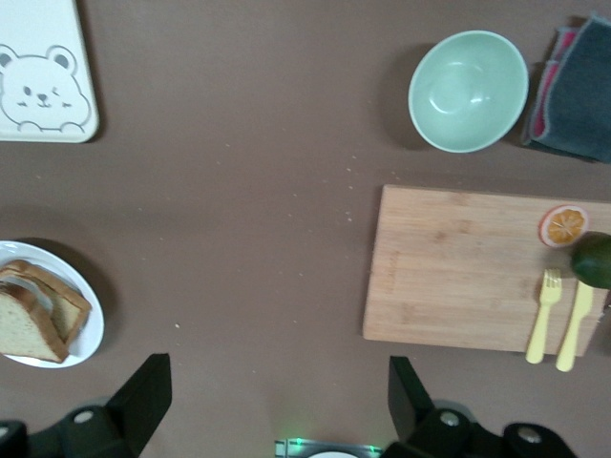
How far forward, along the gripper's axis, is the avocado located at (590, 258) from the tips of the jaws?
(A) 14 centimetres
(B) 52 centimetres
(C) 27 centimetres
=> (C) 27 centimetres
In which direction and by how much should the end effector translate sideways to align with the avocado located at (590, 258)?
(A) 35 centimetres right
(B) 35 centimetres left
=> (A) 35 centimetres right
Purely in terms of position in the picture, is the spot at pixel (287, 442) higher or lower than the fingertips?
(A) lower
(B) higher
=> (A) lower
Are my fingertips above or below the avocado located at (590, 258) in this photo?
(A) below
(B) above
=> (A) below
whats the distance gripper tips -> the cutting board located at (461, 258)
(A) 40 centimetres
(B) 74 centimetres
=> (A) 40 centimetres
